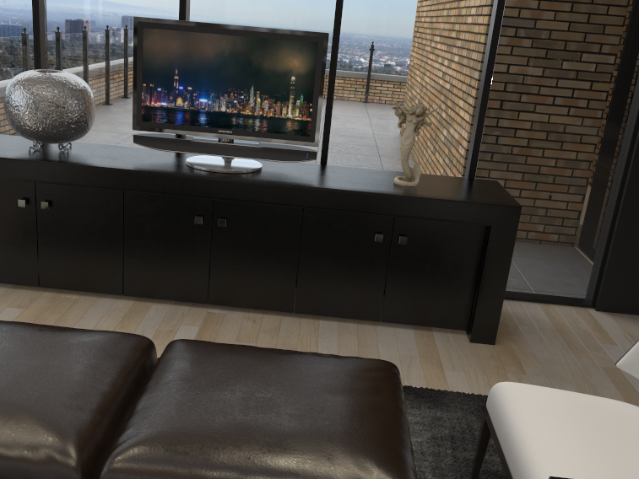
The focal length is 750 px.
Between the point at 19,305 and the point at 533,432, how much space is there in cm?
271

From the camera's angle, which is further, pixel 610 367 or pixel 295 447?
pixel 610 367

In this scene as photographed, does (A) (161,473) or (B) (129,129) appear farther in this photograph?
(B) (129,129)

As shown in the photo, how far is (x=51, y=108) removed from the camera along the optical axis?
3.72 m

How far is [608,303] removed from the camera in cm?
453

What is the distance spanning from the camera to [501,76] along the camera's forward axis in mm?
4287

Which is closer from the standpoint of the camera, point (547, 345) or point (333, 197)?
point (333, 197)

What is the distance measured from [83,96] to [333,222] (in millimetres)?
1438

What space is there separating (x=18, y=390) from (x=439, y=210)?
2274 mm

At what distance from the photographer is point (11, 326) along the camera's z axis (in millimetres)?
2415

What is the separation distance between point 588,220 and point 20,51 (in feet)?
11.3

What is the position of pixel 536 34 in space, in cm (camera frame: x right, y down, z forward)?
(118, -111, 422)

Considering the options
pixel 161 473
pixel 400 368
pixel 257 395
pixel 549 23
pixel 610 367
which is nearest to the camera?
pixel 161 473

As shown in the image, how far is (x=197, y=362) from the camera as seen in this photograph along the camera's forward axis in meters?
2.30

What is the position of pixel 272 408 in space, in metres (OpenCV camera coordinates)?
(-0.13, 0.47, 2.06)

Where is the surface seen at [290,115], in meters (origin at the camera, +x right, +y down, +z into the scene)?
(-0.15, -0.64, 3.89)

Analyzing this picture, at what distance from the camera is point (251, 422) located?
1.97 m

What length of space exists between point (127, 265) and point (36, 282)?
0.52 m

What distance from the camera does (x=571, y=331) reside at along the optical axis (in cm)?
418

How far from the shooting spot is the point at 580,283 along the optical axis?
4.61 metres

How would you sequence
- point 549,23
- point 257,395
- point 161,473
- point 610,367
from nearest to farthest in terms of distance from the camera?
point 161,473 < point 257,395 < point 610,367 < point 549,23

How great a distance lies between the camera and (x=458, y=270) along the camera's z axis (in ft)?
12.7

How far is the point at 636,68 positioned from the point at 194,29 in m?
2.41
